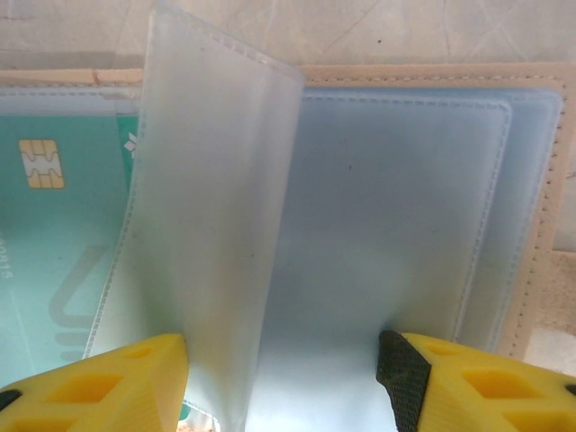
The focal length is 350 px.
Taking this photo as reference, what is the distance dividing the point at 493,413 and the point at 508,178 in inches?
1.90

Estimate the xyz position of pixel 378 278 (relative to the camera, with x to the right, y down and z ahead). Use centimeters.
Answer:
(2.3, 1.5, 8.4)

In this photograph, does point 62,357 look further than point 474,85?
Yes

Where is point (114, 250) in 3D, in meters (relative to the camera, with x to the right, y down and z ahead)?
(-0.041, 0.008, 0.086)

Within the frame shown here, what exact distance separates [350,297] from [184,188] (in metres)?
0.047

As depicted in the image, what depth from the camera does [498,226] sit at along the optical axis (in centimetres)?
8.0

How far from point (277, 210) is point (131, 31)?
51 mm

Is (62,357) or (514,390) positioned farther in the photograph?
(62,357)

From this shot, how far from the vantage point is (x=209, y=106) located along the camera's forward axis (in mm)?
77

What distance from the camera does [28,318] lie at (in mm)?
94

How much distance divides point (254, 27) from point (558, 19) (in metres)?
0.062

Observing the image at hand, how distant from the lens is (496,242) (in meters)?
0.081

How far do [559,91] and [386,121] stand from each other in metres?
0.037

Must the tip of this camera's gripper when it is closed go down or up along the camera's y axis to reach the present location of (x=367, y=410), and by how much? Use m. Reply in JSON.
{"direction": "down", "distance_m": 0.017}

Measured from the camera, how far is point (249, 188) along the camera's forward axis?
79 millimetres

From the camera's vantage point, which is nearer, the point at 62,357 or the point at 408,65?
the point at 408,65

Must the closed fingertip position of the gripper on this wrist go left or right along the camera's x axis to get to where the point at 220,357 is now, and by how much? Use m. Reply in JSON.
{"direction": "left", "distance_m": 0.018}

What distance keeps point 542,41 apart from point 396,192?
0.139 ft

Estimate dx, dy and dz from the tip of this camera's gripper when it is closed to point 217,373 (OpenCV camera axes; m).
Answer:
(-0.019, 0.006, 0.000)

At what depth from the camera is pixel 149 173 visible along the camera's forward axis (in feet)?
0.263

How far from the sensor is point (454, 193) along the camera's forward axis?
78mm

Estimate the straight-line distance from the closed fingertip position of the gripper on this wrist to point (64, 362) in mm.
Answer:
63

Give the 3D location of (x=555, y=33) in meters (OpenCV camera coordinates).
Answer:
(0.056, -0.038, 0.072)

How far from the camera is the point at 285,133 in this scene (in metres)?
0.077

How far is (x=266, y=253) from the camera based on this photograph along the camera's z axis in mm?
83
